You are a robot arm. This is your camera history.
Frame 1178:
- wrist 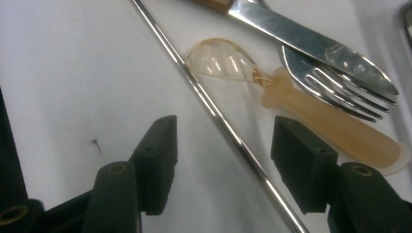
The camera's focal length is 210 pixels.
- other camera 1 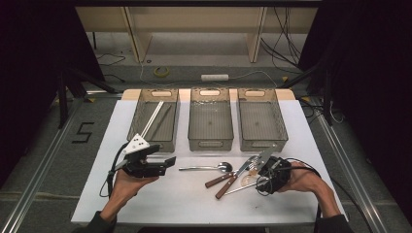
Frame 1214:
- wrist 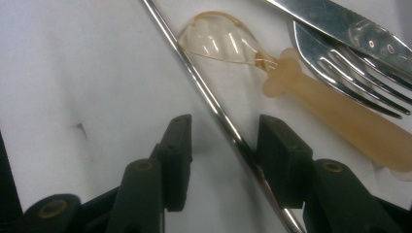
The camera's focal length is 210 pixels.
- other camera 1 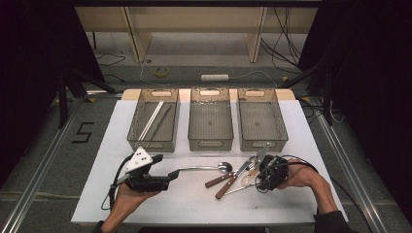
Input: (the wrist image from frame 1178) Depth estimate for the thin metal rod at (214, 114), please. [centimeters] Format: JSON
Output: {"answer_cm": 12}
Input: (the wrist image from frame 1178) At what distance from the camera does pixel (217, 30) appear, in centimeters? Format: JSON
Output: {"answer_cm": 13}
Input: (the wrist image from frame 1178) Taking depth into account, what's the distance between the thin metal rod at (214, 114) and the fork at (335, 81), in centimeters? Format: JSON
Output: {"answer_cm": 7}
